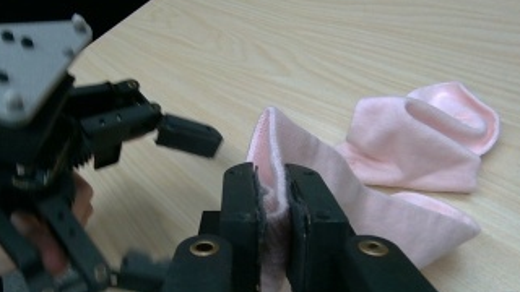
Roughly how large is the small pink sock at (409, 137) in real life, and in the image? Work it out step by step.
Physical span ≈ 9.6 cm
Edges: (346, 137), (496, 137)
Span in pixels = 496 - 346 = 150 px
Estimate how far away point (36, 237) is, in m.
0.160
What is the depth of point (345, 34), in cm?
33.3
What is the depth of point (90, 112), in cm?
19.4
